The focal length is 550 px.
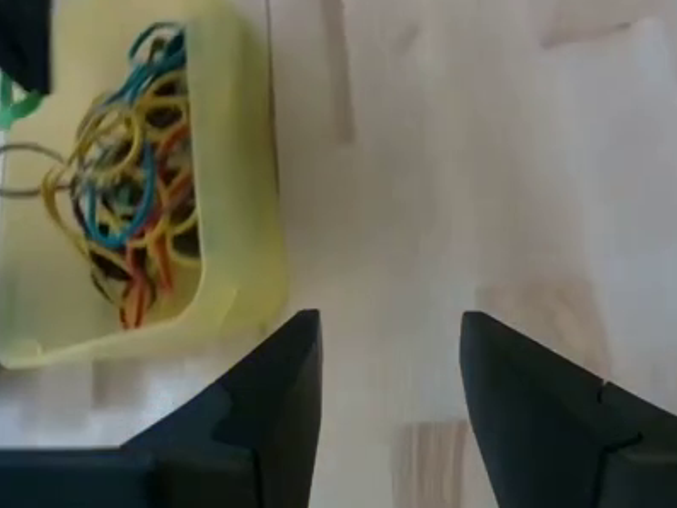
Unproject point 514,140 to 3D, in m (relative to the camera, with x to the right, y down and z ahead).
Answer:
(0.071, -0.046, 0.223)

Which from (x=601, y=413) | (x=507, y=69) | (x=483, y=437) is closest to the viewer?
(x=601, y=413)

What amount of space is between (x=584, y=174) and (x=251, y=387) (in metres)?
0.18

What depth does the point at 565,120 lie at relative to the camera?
21.4 centimetres

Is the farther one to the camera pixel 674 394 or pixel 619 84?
pixel 619 84

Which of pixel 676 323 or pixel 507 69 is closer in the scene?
pixel 676 323

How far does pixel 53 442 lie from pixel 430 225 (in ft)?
0.81

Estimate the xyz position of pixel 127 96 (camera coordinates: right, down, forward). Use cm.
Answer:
(-10.4, -7.7, 26.9)

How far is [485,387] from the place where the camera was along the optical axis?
91 mm

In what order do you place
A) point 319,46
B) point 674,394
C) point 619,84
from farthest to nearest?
point 319,46 → point 619,84 → point 674,394

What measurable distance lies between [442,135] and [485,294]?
0.07 m

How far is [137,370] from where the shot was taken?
0.970ft

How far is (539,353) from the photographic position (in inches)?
3.35

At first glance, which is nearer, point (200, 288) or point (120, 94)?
point (200, 288)

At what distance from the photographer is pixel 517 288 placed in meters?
0.21

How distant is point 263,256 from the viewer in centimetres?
24.5

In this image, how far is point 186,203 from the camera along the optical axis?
0.25 metres

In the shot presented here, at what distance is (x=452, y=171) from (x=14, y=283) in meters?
0.21

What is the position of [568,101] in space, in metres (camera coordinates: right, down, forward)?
(0.091, -0.060, 0.215)

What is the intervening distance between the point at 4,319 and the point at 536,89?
0.25 meters

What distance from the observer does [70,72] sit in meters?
0.32

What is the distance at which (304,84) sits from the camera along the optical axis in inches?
11.04

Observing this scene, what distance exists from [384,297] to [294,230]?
0.191 ft
